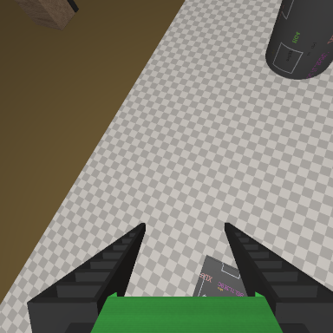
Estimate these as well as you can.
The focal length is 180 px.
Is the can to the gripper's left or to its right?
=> Right
